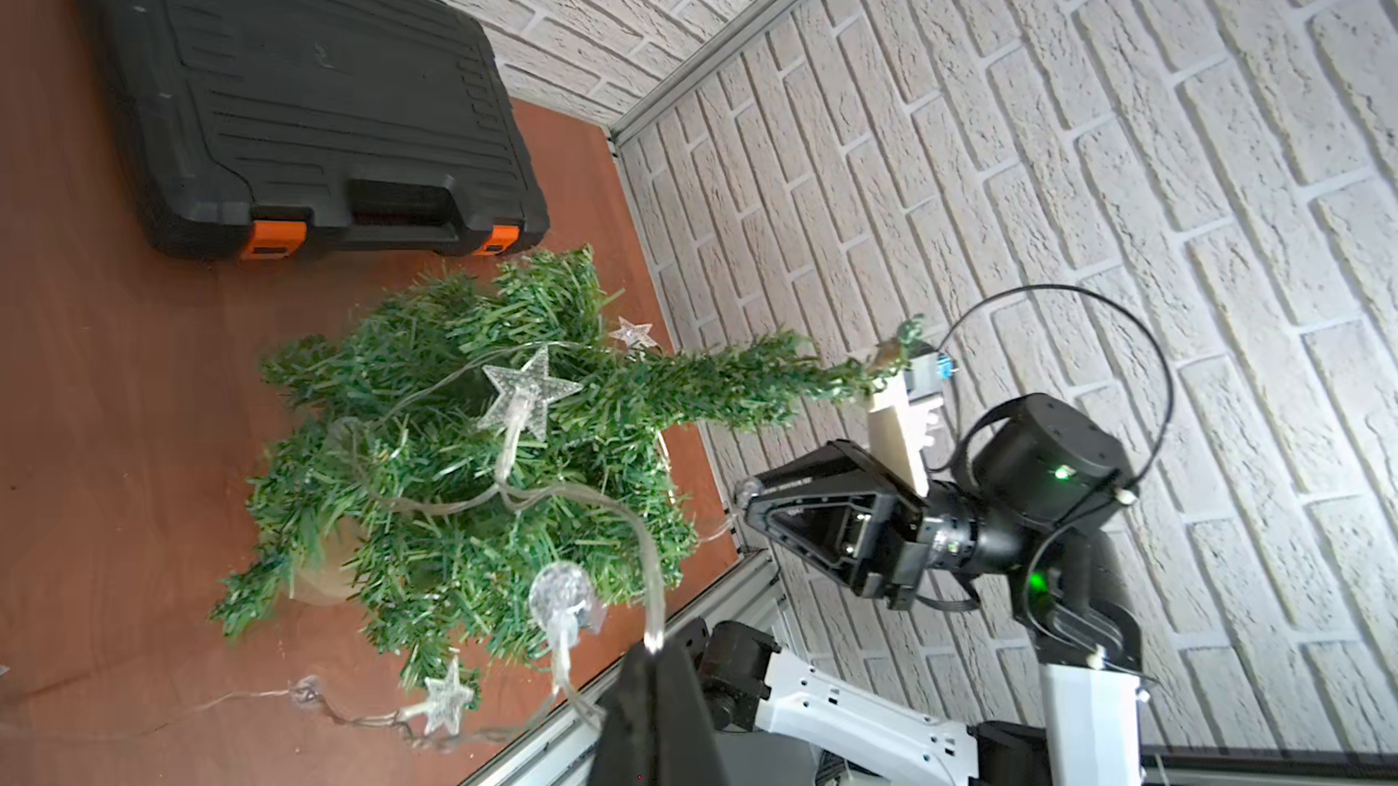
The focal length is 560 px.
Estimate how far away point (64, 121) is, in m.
0.41
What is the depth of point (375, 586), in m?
0.30
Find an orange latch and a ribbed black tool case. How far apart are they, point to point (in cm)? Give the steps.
Orange latch: at (277, 238), depth ≈ 44.2 cm
Ribbed black tool case: at (310, 93), depth ≈ 47.8 cm
Offset in the image plane ≈ 12.2 cm
Depth offset = 47.8 - 44.2 = 3.6 cm
Distance = sqrt(offset in the image plane^2 + depth offset^2) = sqrt(12.2^2 + 3.6^2) = 12.7 cm
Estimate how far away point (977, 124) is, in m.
0.69
